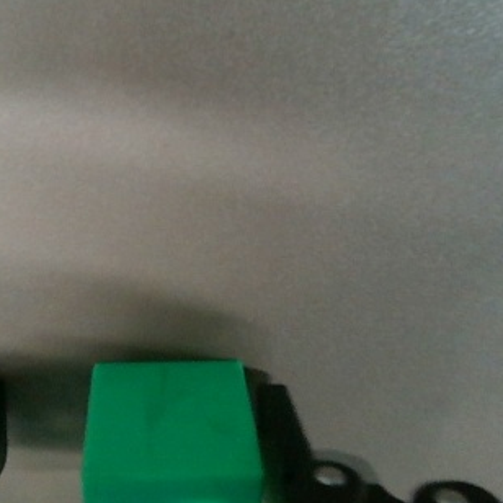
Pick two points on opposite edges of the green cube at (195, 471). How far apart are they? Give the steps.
Physical size ≈ 3.5 cm
Endpoints: (82, 471), (263, 471)
Apparent size = 263 - 82 = 181 px
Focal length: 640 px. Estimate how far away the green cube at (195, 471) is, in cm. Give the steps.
Distance = focal length × physical size / apparent size = 640 × 3.5 / 181 = 12.4 cm
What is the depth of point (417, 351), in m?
0.146
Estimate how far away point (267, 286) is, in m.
0.139
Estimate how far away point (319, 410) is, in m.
0.153
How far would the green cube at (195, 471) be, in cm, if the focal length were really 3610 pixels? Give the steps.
Distance = focal length × physical size / apparent size = 3610 × 3.5 / 181 = 69.8 cm
